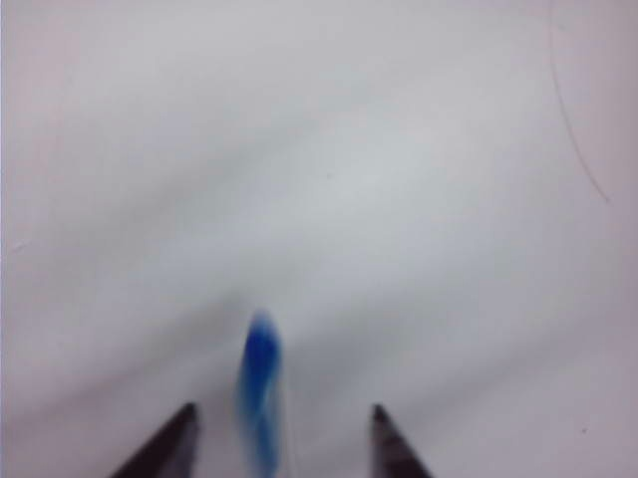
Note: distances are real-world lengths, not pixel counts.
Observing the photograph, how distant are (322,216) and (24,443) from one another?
12.0 centimetres

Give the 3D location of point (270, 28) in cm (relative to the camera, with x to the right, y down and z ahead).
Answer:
(-1.7, -6.5, 13.9)

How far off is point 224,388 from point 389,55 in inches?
4.77

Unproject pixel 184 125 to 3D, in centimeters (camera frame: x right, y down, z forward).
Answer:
(-4.4, -3.5, 13.9)

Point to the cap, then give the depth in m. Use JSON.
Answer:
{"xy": [261, 382], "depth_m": 0.152}

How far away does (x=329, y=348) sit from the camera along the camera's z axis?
0.15m

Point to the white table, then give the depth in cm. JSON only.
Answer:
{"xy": [399, 149], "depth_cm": 14.8}

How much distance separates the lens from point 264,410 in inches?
6.04

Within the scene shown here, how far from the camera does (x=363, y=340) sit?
0.15 metres

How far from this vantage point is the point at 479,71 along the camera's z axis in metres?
0.15

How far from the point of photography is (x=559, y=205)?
0.16m

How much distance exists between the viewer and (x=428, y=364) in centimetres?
15.9

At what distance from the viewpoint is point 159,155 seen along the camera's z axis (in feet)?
0.46

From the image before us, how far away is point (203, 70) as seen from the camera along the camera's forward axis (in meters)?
0.14

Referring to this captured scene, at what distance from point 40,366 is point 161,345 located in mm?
37

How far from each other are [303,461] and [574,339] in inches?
4.18
